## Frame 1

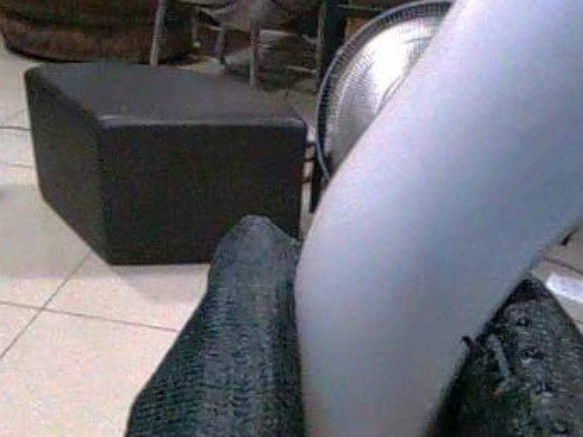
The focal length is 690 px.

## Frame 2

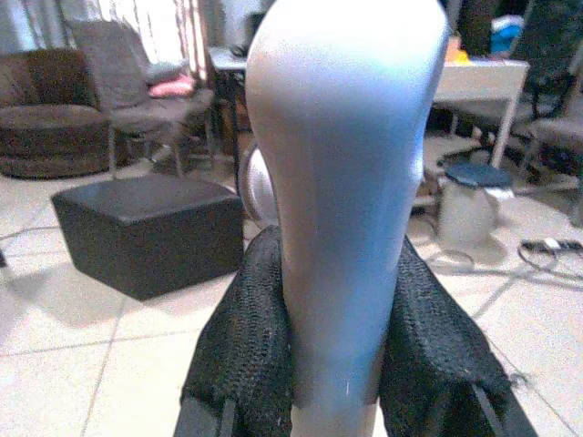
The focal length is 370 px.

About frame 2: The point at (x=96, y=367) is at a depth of 91 cm.
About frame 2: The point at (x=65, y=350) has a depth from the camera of 95 cm.
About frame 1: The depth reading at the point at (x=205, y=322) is 7 cm.
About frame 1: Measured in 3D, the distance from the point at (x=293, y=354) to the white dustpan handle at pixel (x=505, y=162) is 3 cm.
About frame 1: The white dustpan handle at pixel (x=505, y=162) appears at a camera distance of 6 cm.
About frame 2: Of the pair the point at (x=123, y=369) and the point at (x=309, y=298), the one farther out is the point at (x=123, y=369).
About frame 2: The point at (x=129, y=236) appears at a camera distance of 100 cm.
